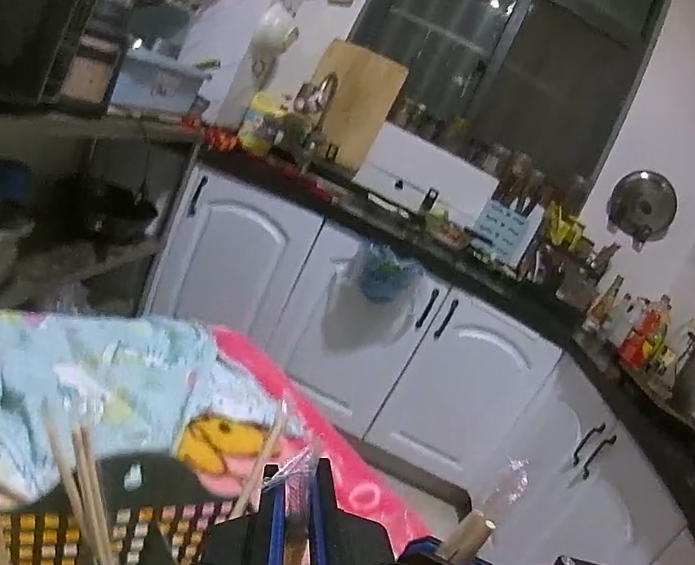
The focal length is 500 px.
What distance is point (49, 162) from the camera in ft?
4.110

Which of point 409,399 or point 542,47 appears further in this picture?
point 542,47

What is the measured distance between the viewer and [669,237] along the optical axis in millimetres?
1786

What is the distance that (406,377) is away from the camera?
4.927ft

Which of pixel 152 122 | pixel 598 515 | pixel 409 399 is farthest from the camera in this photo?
pixel 409 399

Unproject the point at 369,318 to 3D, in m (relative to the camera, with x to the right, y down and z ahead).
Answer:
(0.063, 0.102, 1.471)

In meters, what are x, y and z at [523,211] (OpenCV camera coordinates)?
(0.687, -0.294, 1.880)

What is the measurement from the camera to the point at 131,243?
1306 mm

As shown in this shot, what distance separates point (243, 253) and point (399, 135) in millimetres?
818

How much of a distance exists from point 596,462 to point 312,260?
36.70 inches

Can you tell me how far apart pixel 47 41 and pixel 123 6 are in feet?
0.862

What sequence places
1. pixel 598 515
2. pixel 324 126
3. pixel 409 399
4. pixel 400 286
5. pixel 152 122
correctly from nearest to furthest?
pixel 598 515 < pixel 152 122 < pixel 400 286 < pixel 409 399 < pixel 324 126

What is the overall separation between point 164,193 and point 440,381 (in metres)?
1.009

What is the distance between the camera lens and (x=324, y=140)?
1.837 meters

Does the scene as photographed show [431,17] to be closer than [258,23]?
No

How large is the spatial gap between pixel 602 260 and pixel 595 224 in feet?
0.495

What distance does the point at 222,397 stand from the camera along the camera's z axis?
59.3 centimetres

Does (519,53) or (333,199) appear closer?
(333,199)

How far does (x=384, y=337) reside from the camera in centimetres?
147.9

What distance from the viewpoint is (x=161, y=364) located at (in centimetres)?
58.2

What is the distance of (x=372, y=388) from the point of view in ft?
5.006

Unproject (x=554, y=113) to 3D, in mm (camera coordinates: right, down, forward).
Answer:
(858, -720, 1884)

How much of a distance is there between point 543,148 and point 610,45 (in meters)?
0.612
